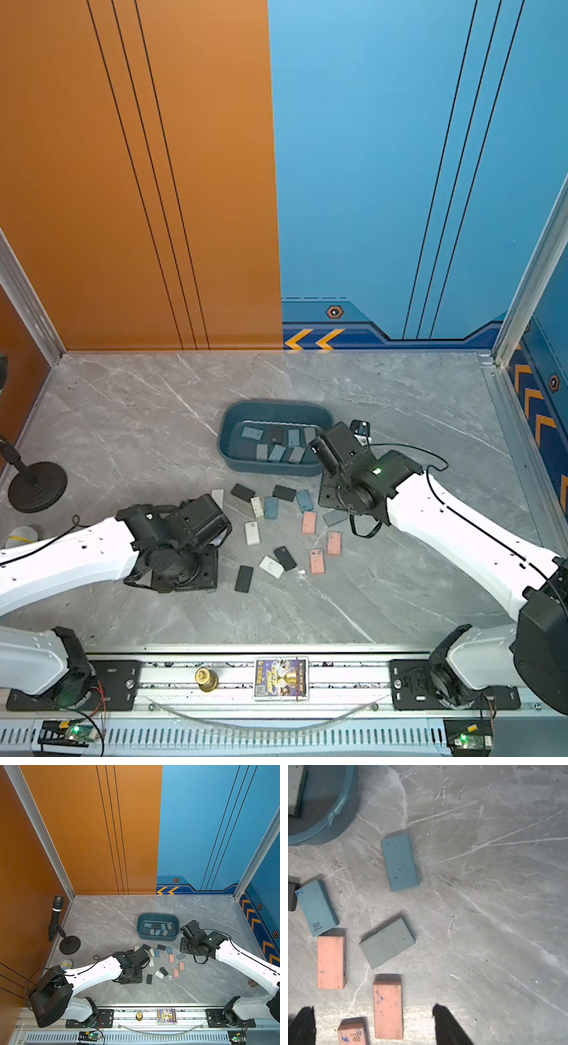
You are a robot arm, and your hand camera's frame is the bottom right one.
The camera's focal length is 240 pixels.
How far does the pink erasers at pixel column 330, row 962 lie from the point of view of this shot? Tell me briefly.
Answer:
About 20.6 cm.
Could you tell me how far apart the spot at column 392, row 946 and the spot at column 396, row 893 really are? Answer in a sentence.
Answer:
That's roughly 4.4 cm.
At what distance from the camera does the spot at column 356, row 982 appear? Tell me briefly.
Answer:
Around 21.9 cm.
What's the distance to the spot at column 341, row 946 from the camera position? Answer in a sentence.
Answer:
The camera is 20.7 cm from the spot at column 341, row 946.
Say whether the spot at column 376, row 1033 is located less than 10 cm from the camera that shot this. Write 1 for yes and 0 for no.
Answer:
0
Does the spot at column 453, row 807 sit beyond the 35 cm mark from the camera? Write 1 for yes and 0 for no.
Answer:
0
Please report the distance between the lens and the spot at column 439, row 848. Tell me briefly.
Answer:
21.9 cm from the camera.
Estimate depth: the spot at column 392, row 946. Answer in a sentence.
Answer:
The depth is 21.0 cm.
